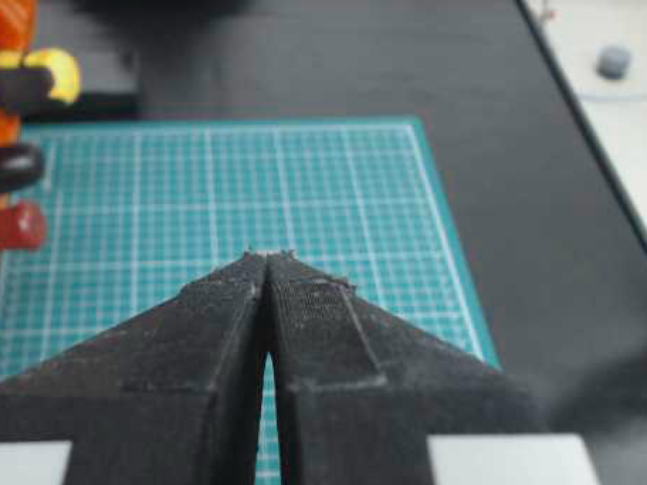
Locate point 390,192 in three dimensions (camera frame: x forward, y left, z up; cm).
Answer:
(59.8, -4.4, 3.3)

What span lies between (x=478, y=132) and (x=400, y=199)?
98mm

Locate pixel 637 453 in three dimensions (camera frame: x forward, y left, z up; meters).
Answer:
(0.478, -0.164, -0.110)

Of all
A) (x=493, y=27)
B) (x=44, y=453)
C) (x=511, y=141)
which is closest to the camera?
(x=44, y=453)

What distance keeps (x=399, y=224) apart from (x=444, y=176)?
6.1 centimetres

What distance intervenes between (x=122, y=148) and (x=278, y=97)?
0.407 ft

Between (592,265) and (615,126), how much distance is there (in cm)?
134.5

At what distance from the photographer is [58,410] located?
0.239 ft

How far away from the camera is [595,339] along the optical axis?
1.736ft

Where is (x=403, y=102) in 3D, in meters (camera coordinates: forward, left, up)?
(0.668, -0.059, 0.103)

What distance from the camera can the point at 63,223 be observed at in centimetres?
55.0

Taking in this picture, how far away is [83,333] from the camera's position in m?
0.492

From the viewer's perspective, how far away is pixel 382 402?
0.247 ft

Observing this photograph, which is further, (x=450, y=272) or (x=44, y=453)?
(x=450, y=272)

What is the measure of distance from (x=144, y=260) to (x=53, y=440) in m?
0.473

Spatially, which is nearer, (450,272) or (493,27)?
(450,272)

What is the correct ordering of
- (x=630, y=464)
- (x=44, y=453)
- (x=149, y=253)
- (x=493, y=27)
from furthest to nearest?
(x=493, y=27) → (x=149, y=253) → (x=630, y=464) → (x=44, y=453)

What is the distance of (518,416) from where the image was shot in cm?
7.4

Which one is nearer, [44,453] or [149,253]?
[44,453]

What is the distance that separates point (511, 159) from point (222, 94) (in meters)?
0.212

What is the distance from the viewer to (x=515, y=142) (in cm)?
64.8

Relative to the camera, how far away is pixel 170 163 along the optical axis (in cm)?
59.6

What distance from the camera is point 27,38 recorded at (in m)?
0.446
